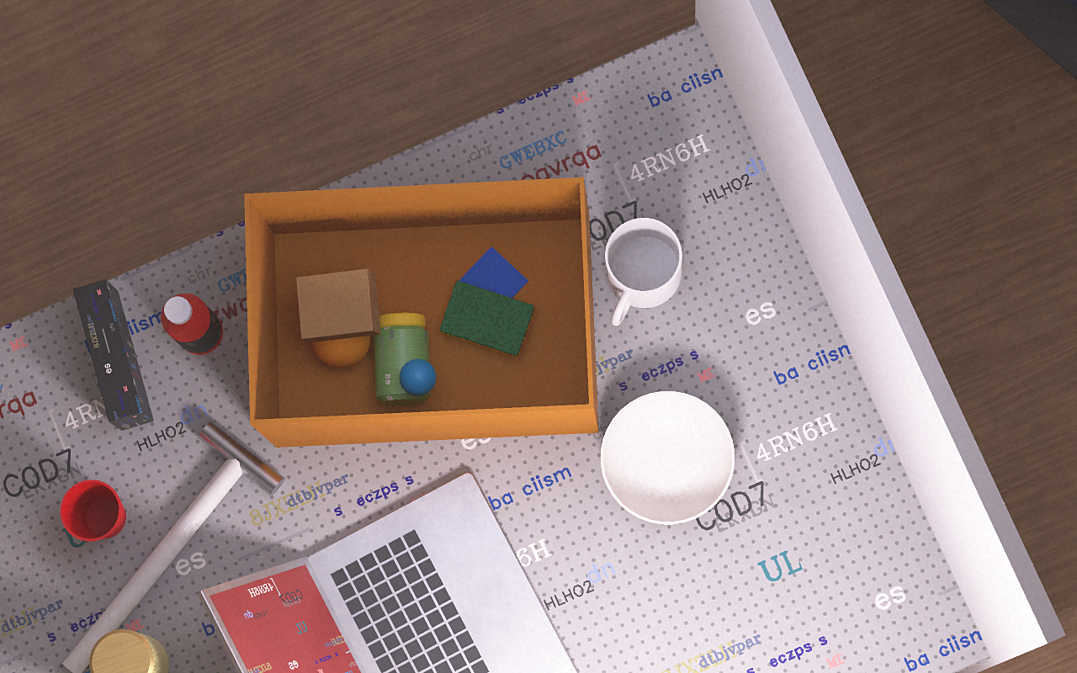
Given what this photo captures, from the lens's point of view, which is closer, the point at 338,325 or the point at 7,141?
the point at 338,325

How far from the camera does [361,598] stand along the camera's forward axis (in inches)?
136.34

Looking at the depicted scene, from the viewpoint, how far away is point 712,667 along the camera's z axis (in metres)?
3.444

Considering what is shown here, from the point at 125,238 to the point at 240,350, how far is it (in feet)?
2.453

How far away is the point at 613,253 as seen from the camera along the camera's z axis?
11.535 feet

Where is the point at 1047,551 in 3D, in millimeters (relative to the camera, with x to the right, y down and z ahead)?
(700, 295, 4094)

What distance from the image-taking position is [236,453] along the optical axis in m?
3.481

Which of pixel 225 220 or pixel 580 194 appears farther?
pixel 225 220

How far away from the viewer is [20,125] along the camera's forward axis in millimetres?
4253

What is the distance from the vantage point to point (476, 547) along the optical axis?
346.6cm

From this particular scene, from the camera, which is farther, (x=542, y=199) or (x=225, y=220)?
(x=225, y=220)

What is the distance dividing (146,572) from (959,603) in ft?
3.095

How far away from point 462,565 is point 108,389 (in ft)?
1.501

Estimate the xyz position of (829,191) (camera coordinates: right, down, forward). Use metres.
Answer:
(0.301, -0.150, 3.086)

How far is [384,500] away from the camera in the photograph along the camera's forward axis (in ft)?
11.455

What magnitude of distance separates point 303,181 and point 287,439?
856 mm

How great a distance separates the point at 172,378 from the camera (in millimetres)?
3525
